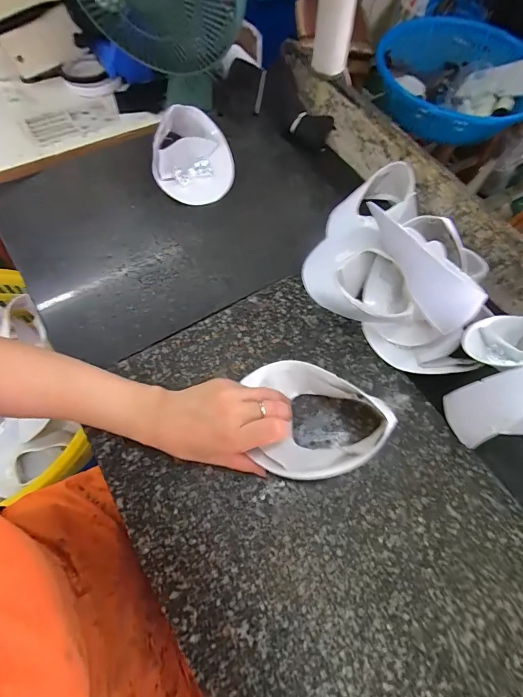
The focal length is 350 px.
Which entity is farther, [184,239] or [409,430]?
[184,239]

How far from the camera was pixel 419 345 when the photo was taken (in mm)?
439

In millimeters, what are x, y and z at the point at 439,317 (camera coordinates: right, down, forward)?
(199, -36, 383)

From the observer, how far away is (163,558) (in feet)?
1.132

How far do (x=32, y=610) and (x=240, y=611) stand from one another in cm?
17.7

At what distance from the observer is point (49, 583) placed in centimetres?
25.2

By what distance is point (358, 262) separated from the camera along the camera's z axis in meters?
0.451

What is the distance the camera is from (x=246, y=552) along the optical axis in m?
0.349

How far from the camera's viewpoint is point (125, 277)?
47.8 cm

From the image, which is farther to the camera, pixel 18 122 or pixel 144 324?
pixel 18 122

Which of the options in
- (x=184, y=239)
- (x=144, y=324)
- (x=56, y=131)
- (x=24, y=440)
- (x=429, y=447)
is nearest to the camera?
(x=429, y=447)

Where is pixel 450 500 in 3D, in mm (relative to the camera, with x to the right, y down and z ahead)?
(202, 161, 371)

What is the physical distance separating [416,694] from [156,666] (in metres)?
0.258

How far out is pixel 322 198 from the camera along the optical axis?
0.548 meters

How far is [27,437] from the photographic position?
732 millimetres

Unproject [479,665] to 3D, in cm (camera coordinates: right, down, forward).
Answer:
(19.6, 28.4, 31.6)

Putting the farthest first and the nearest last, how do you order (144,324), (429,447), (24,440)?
(24,440) → (144,324) → (429,447)

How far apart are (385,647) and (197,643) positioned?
0.551 ft

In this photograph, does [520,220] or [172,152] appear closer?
[172,152]

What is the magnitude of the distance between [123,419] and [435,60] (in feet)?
4.395

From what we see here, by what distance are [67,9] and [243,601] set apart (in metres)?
0.930

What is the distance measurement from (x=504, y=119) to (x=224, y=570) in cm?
126.8

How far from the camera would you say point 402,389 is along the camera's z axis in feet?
1.379
